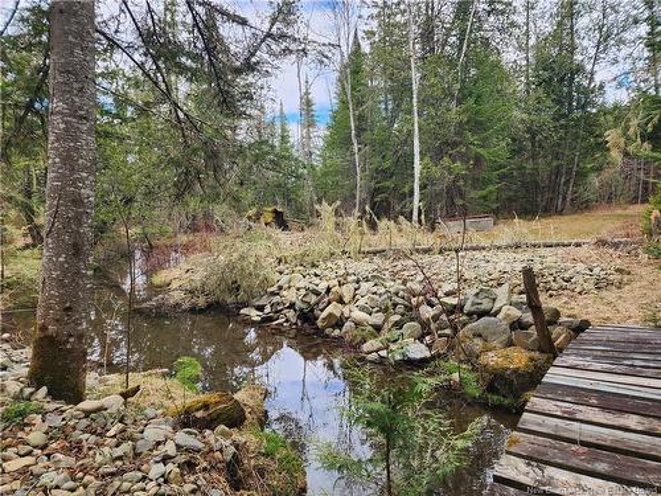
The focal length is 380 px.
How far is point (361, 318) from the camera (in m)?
6.21
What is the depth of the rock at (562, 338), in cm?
429.7
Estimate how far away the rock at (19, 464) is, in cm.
179.4
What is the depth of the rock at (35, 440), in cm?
199.8
